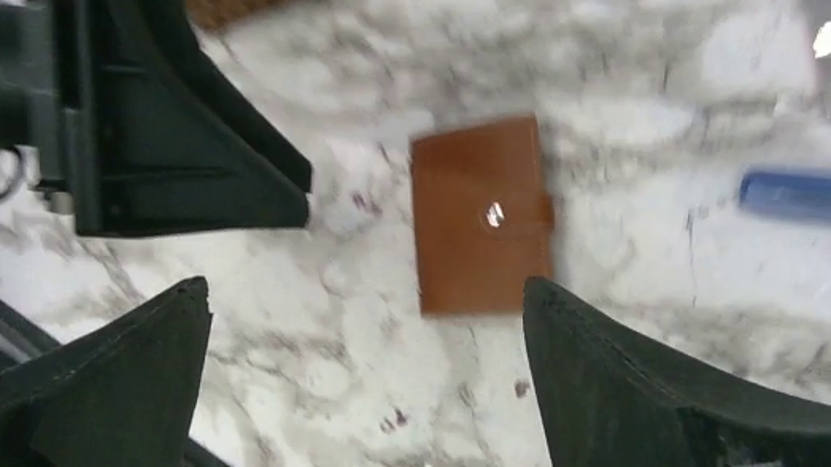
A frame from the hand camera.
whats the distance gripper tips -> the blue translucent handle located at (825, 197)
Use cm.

22.7 centimeters.

